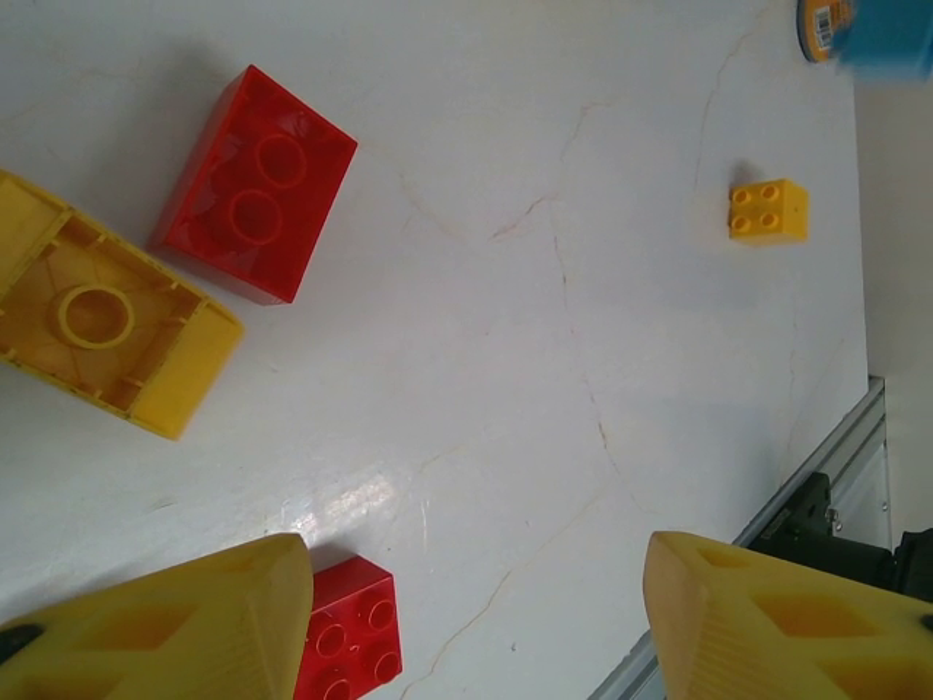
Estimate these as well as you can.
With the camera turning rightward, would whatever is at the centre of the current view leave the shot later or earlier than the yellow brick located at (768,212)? earlier
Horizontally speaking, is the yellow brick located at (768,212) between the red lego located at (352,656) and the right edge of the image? yes
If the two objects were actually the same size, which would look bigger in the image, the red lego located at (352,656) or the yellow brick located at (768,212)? the red lego
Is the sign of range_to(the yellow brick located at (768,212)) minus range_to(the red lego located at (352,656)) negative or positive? positive
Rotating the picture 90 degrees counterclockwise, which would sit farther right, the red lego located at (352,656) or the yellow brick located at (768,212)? the red lego
